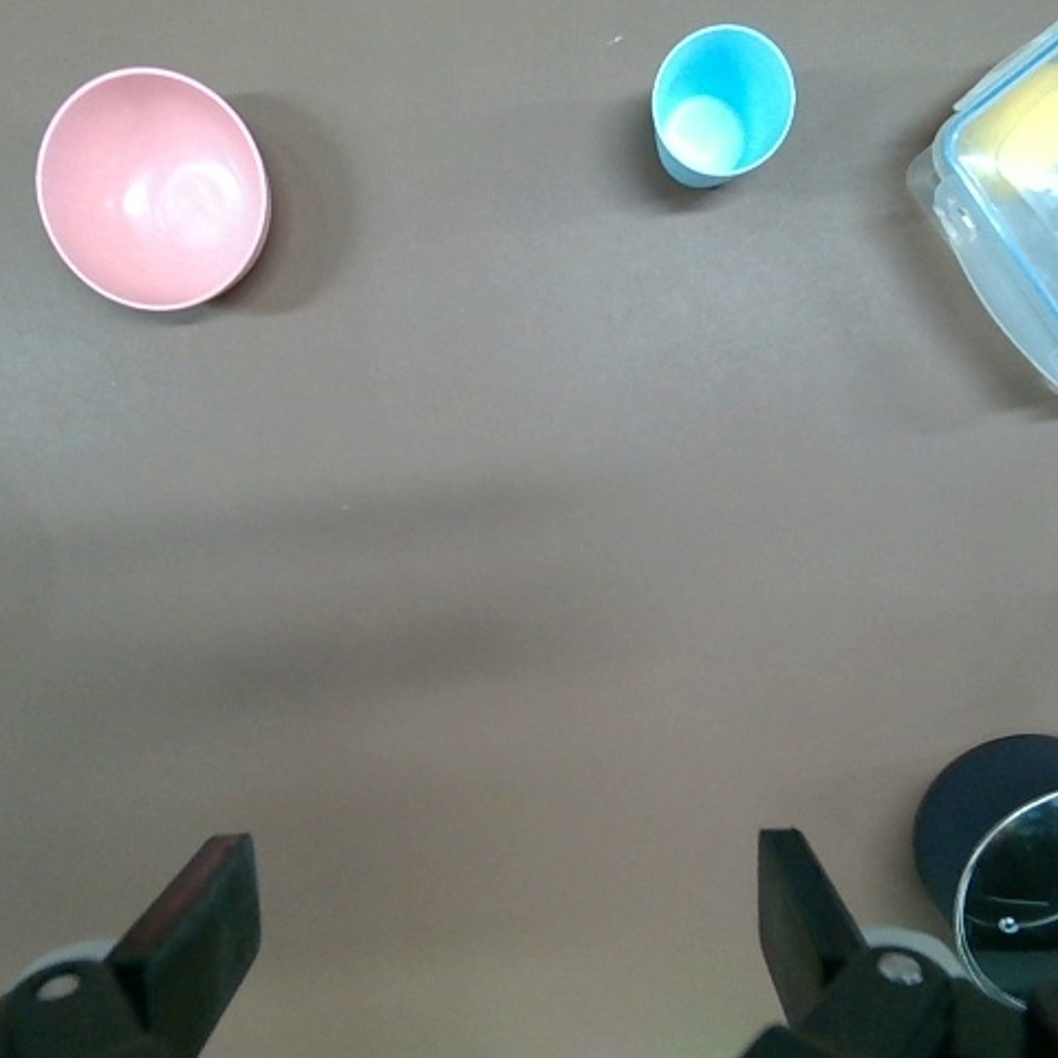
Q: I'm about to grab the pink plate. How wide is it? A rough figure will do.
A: about 13 cm
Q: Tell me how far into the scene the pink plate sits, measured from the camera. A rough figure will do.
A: about 53 cm
